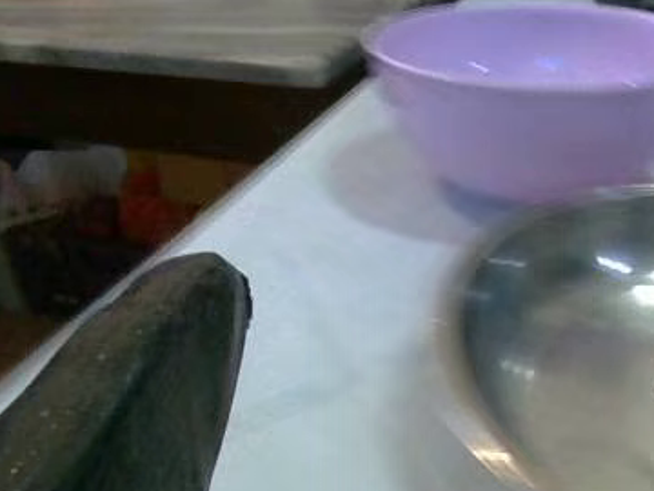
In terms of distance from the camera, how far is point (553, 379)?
0.20 meters

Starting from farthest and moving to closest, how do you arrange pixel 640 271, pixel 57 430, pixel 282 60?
pixel 282 60
pixel 640 271
pixel 57 430

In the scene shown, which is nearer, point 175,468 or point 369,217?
point 175,468

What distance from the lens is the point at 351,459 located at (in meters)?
0.19

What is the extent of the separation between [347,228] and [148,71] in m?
0.34

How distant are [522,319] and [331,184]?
0.463 feet

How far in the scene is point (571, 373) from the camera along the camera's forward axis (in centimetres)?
20.4

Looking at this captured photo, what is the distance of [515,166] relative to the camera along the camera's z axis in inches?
10.74

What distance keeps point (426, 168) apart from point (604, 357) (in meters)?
0.16

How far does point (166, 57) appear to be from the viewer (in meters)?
0.56

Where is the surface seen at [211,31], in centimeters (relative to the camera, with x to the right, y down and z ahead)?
(-8.9, -16.8, 59.7)

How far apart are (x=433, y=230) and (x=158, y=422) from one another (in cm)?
22.6

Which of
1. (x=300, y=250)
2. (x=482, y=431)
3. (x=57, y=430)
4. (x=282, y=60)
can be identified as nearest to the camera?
(x=57, y=430)

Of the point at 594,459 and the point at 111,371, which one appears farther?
the point at 594,459

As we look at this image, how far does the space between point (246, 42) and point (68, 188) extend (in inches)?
39.45

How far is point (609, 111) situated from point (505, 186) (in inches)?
2.22

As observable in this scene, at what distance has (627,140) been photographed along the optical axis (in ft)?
0.83

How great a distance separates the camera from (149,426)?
7.0 cm

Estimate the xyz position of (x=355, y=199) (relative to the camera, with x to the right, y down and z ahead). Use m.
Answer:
(0.013, -0.020, 0.320)

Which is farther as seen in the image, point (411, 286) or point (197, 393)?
point (411, 286)

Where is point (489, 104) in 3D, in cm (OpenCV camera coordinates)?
(5.8, -5.0, 25.7)

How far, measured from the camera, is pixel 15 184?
1429 millimetres

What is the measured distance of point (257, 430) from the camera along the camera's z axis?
20.1cm
